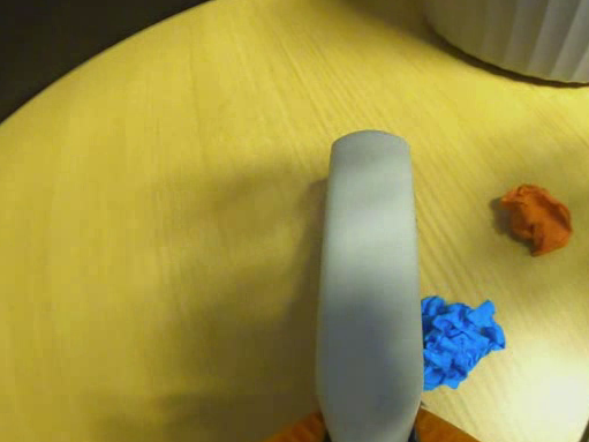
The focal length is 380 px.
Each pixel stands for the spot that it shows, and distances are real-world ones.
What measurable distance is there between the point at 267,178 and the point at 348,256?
136 mm

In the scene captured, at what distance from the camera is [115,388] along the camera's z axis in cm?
21.5

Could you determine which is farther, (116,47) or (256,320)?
(116,47)

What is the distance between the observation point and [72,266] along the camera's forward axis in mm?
267

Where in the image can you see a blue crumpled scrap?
(458, 339)

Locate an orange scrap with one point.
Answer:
(536, 217)

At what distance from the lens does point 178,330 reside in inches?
8.66

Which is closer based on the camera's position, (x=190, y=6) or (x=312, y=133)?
(x=312, y=133)

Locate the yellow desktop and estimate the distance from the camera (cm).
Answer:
(135, 262), 24.9 cm

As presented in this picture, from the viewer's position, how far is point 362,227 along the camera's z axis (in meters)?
0.131

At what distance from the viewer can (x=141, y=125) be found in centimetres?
31.0

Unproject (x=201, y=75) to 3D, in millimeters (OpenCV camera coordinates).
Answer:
(-93, -155, 319)

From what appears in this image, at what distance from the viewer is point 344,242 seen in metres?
0.129

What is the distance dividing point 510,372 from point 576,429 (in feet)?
0.210

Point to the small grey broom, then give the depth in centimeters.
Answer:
(365, 284), 12.0 centimeters

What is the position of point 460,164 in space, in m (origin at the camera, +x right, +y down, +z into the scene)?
(0.105, -0.043, 0.216)

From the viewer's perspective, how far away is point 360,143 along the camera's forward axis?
152mm

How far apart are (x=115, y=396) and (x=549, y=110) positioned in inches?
15.55

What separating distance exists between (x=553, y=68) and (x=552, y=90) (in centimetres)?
3.5

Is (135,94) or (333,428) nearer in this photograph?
(333,428)

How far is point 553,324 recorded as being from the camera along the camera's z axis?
0.527 ft
